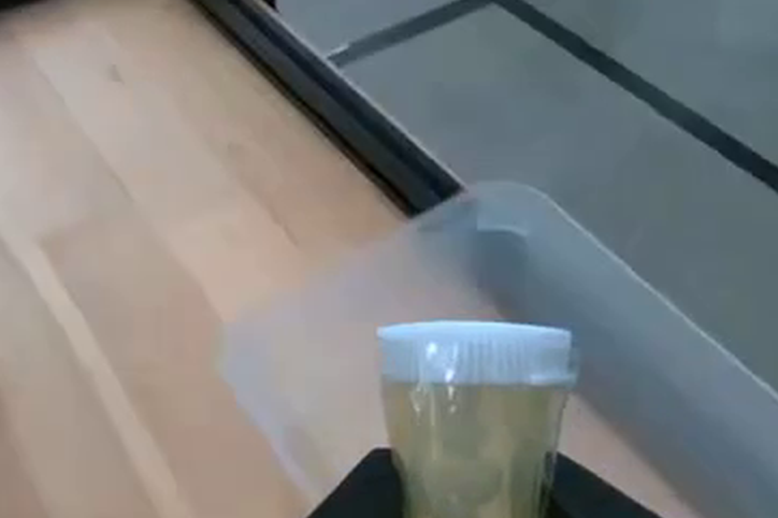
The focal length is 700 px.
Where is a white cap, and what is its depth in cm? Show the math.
Position in the image: (439, 353)
Edge pixels: (381, 350), (570, 354)
Apparent span = sqrt((570 - 381)^2 + (354 - 350)^2) = 189 px
Physical span ≈ 2.7 cm
Depth = focal length * physical span / apparent span = 700 * 2.7 / 189 = 10.0 cm
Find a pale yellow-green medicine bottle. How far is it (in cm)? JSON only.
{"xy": [478, 377], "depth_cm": 9.3}
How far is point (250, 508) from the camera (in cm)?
24.5
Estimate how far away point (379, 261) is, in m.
0.308
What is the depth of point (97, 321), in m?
0.290
